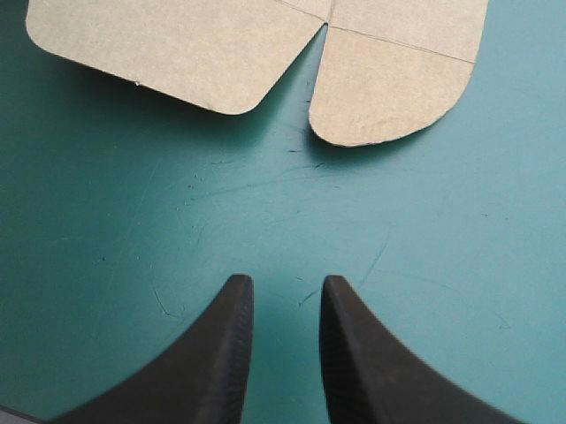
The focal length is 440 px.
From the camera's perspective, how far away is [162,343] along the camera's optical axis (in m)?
0.210

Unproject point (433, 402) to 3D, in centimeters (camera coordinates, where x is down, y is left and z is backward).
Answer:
(3.1, -2.2, -6.5)

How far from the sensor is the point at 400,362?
3.07 inches

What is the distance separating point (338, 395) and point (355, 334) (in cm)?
1.7

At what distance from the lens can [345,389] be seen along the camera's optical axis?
0.087m

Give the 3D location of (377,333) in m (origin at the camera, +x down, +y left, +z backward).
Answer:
(0.029, -0.019, -0.088)

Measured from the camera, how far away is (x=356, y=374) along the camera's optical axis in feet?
0.247

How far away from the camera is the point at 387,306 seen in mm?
210

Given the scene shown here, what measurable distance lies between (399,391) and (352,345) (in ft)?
0.053

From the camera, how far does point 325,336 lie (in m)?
0.110

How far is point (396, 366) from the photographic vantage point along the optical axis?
7.6 cm

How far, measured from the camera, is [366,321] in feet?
0.306

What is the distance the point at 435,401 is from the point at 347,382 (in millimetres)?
22

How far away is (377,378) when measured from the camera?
72mm

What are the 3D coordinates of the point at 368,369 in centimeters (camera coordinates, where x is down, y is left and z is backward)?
(3.1, -1.5, -7.5)
